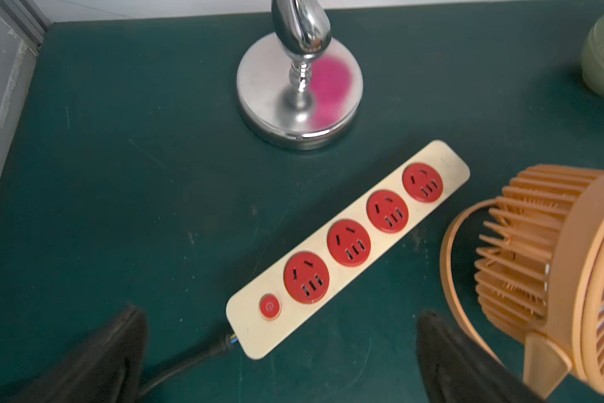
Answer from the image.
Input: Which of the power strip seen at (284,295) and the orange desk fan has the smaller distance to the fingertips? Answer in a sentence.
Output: Considering the power strip and the orange desk fan, the one nearest the gripper tips turns out to be the power strip.
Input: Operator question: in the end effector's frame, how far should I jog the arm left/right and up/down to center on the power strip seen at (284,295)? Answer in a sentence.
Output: The in-plane displacement from the gripper axis to the power strip seen at (284,295) amounts to 0.2 cm to the right and 9.7 cm down.
